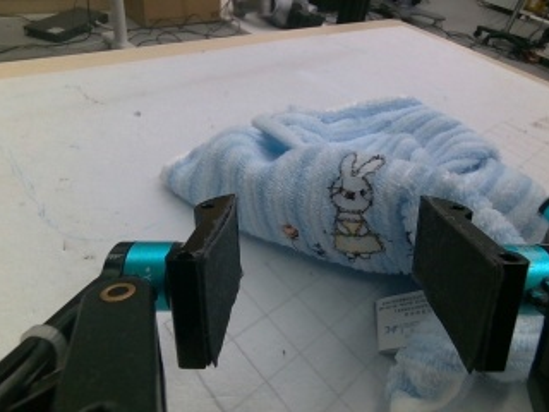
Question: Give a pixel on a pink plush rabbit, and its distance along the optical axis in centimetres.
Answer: I can't tell, because I don't see any pink plush rabbit.

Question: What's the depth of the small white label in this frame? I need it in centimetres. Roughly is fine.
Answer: About 18 centimeters

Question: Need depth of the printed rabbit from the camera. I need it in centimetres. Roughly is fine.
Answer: About 18 centimeters

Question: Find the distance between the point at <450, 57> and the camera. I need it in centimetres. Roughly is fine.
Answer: About 53 centimeters

